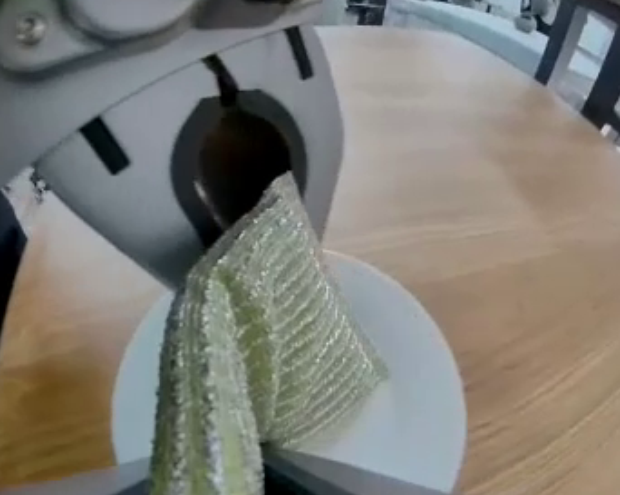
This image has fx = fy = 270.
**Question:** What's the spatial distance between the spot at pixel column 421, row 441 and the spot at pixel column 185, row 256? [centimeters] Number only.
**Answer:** 13

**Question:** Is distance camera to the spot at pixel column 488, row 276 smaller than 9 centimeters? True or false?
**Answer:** False

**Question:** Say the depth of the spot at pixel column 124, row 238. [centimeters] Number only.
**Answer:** 7

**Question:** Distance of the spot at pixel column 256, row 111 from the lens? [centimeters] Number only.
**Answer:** 9

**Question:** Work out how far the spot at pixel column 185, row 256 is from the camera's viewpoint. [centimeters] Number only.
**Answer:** 9

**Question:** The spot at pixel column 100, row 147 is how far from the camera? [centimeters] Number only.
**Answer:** 6

